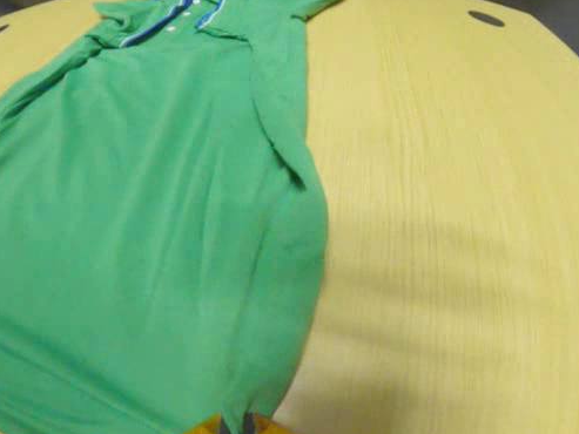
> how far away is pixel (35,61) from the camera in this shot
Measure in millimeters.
334
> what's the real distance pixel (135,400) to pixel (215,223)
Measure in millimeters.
105
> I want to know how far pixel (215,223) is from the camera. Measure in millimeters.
188
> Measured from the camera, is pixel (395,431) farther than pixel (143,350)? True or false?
false
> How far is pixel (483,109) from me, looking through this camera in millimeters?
257
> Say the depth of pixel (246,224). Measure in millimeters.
188
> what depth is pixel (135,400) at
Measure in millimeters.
132
